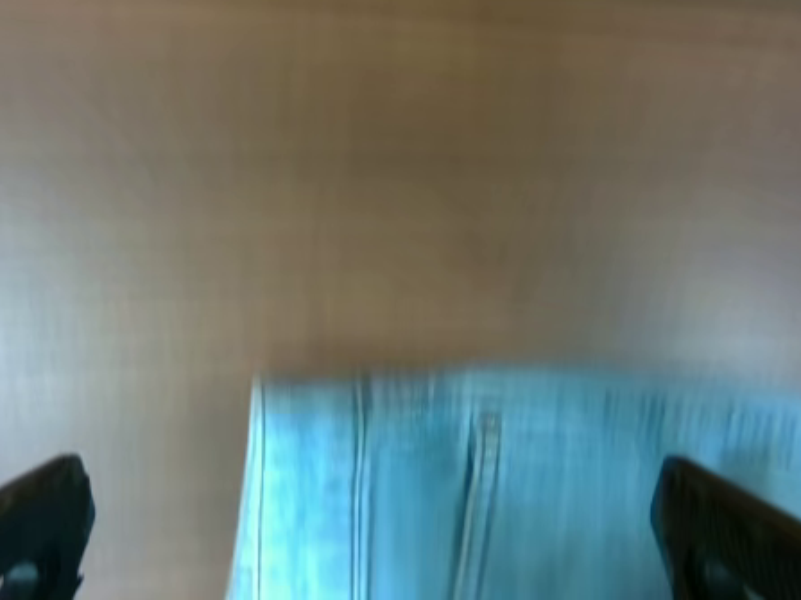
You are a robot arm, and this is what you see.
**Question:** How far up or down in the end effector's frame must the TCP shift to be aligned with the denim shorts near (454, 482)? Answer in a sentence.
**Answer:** The gripper's vertical error to the denim shorts near (454, 482), expressed in its own frame, is 11.5 centimeters down.

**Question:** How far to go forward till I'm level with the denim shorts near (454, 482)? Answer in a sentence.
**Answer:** Ignoring sideways offset, the denim shorts near (454, 482) are ahead of the fingertips along the gripper's axis by 11.4 centimeters.

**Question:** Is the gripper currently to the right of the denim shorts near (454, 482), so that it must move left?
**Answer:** no

